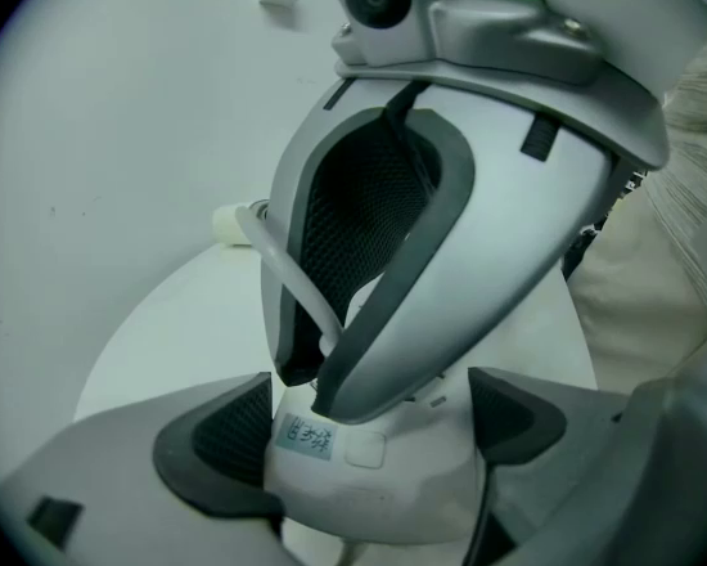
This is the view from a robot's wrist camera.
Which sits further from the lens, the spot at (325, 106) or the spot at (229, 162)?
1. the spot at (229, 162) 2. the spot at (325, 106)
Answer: 1.
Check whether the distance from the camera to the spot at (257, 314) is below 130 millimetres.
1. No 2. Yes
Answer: 1.
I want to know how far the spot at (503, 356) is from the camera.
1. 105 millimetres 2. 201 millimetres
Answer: 1.
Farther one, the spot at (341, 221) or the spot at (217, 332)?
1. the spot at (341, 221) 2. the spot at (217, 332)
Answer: 2.
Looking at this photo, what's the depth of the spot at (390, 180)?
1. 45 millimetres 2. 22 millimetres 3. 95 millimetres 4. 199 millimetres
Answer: 3.
